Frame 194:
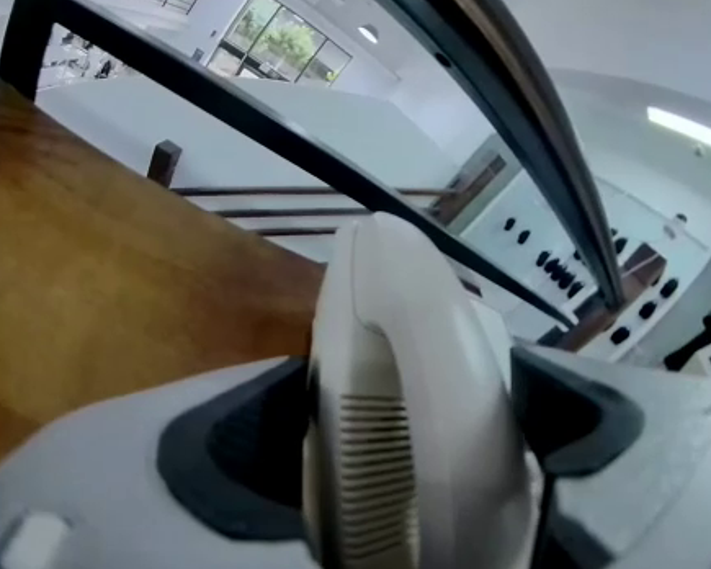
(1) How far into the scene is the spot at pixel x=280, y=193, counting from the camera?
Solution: 1.708 m.
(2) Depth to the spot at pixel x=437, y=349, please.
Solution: 0.086 m.
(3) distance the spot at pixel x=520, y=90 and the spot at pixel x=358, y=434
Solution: 0.333 m.
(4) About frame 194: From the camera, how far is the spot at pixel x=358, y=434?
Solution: 0.095 m.
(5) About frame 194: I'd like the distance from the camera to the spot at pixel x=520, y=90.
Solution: 0.179 m.
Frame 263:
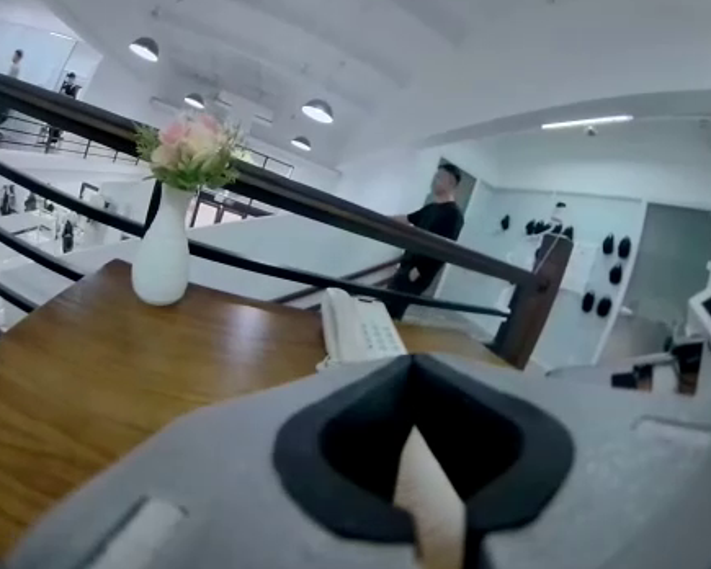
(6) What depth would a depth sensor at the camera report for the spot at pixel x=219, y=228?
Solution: 1.976 m.
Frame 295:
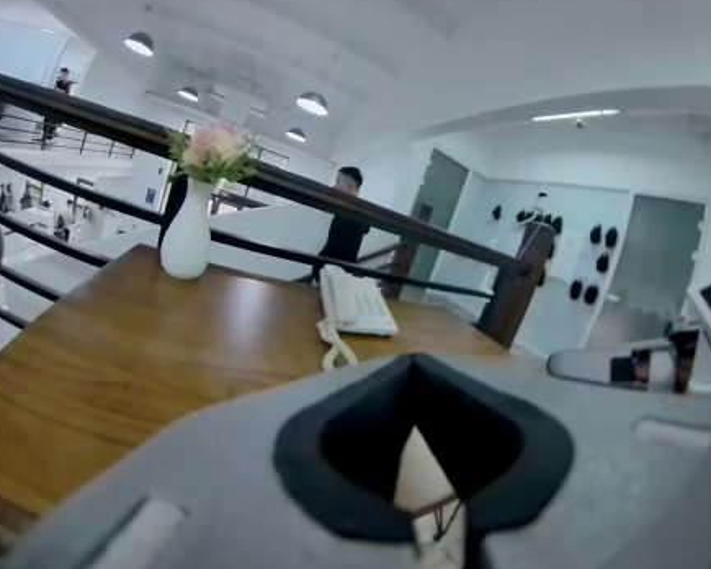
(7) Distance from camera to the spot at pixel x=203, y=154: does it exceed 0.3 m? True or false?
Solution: True.
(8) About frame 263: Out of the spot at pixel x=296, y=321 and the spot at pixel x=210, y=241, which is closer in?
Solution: The spot at pixel x=296, y=321.
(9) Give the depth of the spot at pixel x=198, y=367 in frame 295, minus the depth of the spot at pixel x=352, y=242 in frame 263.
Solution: -2.202 m.
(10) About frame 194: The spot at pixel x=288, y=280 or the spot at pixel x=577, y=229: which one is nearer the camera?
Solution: The spot at pixel x=288, y=280.
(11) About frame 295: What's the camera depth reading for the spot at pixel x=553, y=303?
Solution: 3.097 m.
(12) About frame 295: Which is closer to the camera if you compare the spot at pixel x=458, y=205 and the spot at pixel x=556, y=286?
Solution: The spot at pixel x=556, y=286.
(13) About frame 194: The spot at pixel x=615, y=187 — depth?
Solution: 2.168 m.
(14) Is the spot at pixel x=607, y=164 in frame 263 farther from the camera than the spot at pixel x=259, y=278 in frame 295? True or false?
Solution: True.
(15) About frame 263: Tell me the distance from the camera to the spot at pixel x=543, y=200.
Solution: 3.223 m.
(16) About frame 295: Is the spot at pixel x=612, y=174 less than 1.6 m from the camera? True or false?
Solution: False.
